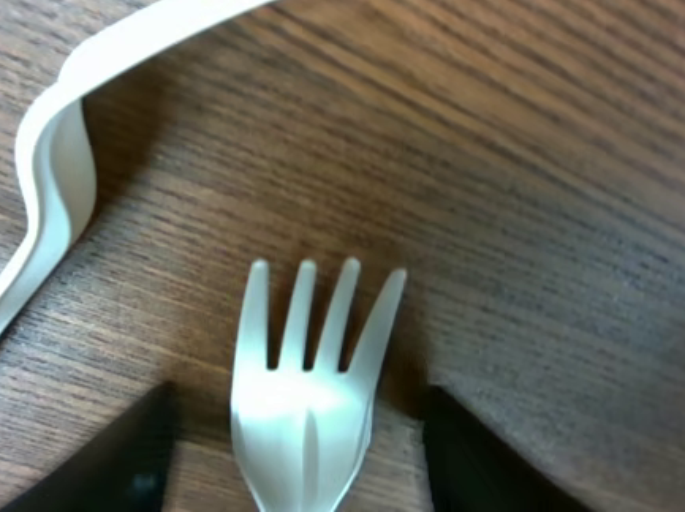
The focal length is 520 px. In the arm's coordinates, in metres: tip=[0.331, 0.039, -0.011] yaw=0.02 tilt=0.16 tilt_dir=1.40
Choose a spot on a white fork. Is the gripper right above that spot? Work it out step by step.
White fork: at (299, 408)
Spot straight below the gripper: (298, 410)
Error right in the image ≈ 0.001 m
Error up in the image ≈ 0.002 m
Image right, in the arm's axes = (cos(yaw), sin(yaw)) = (cos(0.02), sin(0.02)) = (1.000, 0.020)
Image up, in the arm's axes = (-sin(yaw), cos(yaw)) = (-0.020, 1.000)
Move = error right * image right + error up * image up = 0.001 * (1.000, 0.020) + 0.002 * (-0.020, 1.000) = (0.001, 0.002) m
Goal = tip + move = (0.331, 0.039) + (0.001, 0.002) = (0.332, 0.041) m
Length of the move = sqrt(0.001^2 + 0.002^2) = 0.002 m
Lined up (within 0.02 m)? 0.002 < 0.02, so yes
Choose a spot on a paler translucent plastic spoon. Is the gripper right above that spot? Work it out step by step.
Paler translucent plastic spoon: at (54, 163)
Spot straight below the gripper: (298, 410)
Error right in the image ≈ -0.034 m
Error up in the image ≈ 0.048 m
Image right, in the arm's axes = (cos(yaw), sin(yaw)) = (cos(0.02), sin(0.02)) = (1.000, 0.020)
Image up, in the arm's axes = (-sin(yaw), cos(yaw)) = (-0.020, 1.000)
Move = error right * image right + error up * image up = -0.034 * (1.000, 0.020) + 0.048 * (-0.020, 1.000) = (-0.035, 0.047) m
Goal = tip + move = (0.331, 0.039) + (-0.035, 0.047) = (0.296, 0.086) m
Length of the move = sqrt((-0.035)^2 + 0.047^2) = 0.059 m
Lined up (within 0.02 m)? 0.059 >= 0.02, so no
